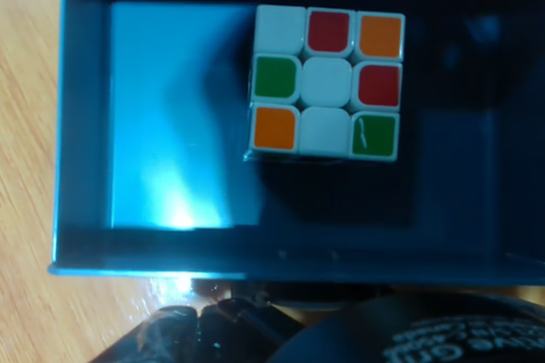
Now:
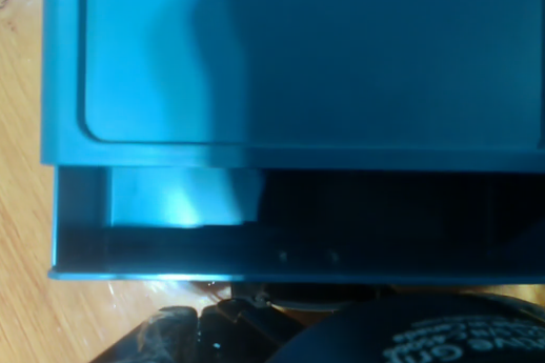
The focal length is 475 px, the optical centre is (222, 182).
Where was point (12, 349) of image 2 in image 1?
[16, 212]
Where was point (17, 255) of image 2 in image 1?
[22, 118]
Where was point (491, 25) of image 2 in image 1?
out of view
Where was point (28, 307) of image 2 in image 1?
[34, 170]
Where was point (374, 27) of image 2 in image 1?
out of view
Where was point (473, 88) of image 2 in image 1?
out of view
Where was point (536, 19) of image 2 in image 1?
out of view
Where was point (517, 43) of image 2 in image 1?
out of view
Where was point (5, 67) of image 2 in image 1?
out of view
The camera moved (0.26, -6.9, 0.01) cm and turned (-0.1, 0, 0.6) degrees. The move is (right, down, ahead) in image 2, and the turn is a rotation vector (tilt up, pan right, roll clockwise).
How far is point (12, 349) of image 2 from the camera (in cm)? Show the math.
In image 1: (16, 212)
Lens distortion: small
With the camera's turn undone = (16, 212) rotated by (0.1, 0, -0.6) degrees = (16, 213)
Parallax in y = 213 − 349 = -136 px
Pixels from centre = 213 − 182 = 31 px
Depth = (focal length × move down − pixels from centre × move ahead) / parallax = (475 × (-6.9) − 31 × 0.01) / (-136) = (-3277.5 − 0.31) / (-136) = -3277.81 / (-136) = 24.1 cm
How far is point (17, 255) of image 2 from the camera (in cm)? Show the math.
In image 1: (22, 118)
Lens distortion: small
With the camera's turn undone = (22, 118) rotated by (0.1, 0, -0.6) degrees = (21, 119)
Parallax in y = 119 − 255 = -136 px
Pixels from centre = 119 − 182 = -63 px
Depth = (focal length × move down − pixels from centre × move ahead) / parallax = (475 × (-6.9) − (-63) × 0.01) / (-136) = (-3277.5 − (-0.63)) / (-136) = -3276.87 / (-136) = 24.1 cm
